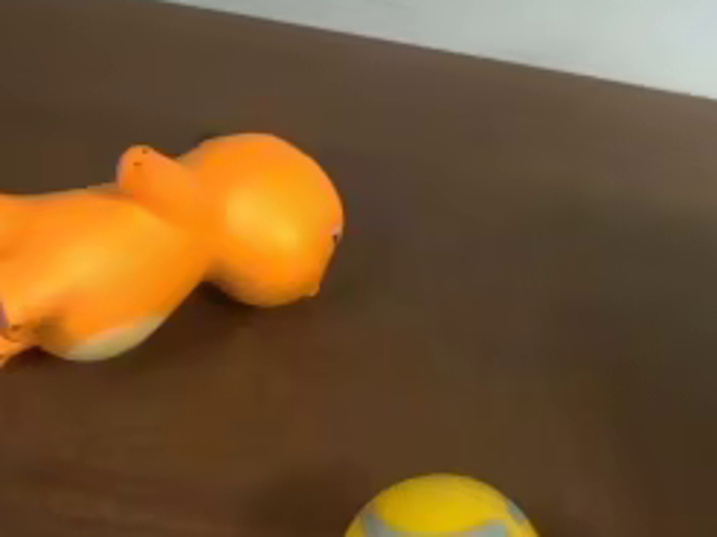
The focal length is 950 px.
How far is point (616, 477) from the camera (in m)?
0.330
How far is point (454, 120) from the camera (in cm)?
54.4
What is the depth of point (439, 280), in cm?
41.2
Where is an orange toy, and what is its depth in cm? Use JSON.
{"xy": [94, 256], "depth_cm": 30.6}
